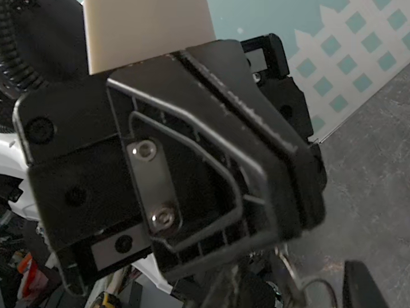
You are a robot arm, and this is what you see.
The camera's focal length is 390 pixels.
**Need the closer of point <73, 89> and point <251, 201> to the camera.
1. point <251, 201> 2. point <73, 89>**
1

**Need the closer of point <406, 88> and point <292, 145> to the camera.
1. point <406, 88> 2. point <292, 145>**
2

**Need the closer of point <271, 23> and point <242, 179> to the camera.
1. point <271, 23> 2. point <242, 179>**
2

**I want to know how far point <251, 201> is from point <73, 89>.
1. 3.6 cm 2. 33.5 cm 3. 15.9 cm 4. 7.5 cm**
4

**how far away is point <292, 145> from point <242, 179>**
1.3 cm

**What's the distance from my viewpoint to point <248, 224>?
1. 27.9 cm 2. 8.8 cm 3. 15.7 cm 4. 49.5 cm**
2

**What's the distance between point <406, 88> and point <271, 23>?
1. 16.3 cm 2. 25.3 cm**
2

